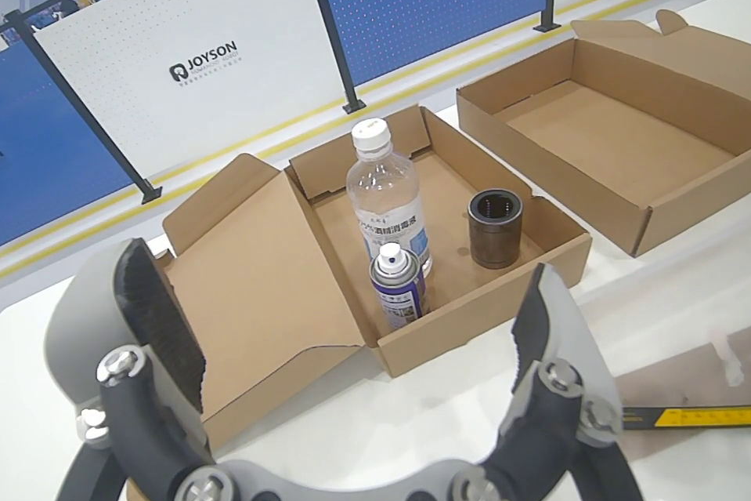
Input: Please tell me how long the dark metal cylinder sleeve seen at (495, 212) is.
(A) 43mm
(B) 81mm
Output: (B) 81mm
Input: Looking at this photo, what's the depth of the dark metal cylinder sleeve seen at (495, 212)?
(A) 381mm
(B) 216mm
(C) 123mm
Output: (A) 381mm
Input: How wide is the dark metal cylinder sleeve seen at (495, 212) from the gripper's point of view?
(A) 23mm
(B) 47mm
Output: (B) 47mm
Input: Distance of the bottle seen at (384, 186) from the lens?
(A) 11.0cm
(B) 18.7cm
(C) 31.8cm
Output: (C) 31.8cm
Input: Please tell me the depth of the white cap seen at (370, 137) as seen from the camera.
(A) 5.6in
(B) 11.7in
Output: (B) 11.7in
